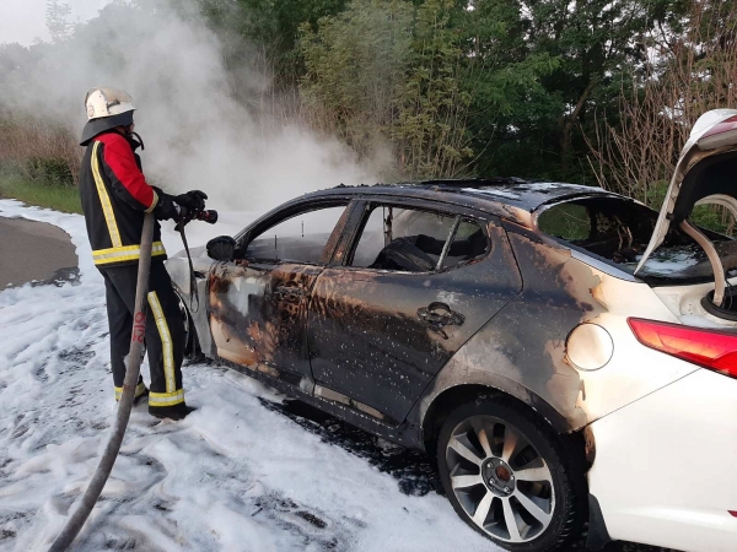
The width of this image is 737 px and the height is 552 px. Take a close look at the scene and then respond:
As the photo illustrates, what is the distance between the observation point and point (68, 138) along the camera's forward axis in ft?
50.9

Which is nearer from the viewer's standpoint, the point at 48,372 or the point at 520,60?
the point at 48,372

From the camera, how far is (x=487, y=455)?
2131mm

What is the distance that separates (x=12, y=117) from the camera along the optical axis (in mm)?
17125

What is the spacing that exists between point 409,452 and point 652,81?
513 centimetres

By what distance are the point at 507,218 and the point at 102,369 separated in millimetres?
3350

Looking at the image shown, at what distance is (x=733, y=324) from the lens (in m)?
1.68

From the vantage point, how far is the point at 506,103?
1022 cm

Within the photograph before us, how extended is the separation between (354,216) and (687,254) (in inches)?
61.5

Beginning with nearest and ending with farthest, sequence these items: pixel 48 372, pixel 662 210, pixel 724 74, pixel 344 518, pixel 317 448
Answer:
1. pixel 662 210
2. pixel 344 518
3. pixel 317 448
4. pixel 48 372
5. pixel 724 74

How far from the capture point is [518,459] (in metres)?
2.06

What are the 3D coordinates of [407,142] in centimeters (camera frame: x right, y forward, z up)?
(65, 890, 226)

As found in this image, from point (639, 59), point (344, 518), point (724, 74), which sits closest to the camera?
point (344, 518)

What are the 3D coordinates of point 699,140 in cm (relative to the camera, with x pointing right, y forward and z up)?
(102, 163, 42)

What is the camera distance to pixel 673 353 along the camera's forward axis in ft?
5.50

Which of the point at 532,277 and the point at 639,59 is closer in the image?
the point at 532,277

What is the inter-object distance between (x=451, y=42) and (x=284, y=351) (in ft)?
25.1

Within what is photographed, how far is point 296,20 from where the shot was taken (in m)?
13.6

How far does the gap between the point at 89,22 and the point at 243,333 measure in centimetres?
1589

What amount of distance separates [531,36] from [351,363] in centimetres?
1312

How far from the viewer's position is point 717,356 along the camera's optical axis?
1618mm

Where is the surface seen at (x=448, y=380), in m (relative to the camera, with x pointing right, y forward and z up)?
(0.33, 2.18, -0.44)

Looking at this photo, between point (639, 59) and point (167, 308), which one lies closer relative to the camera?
point (167, 308)
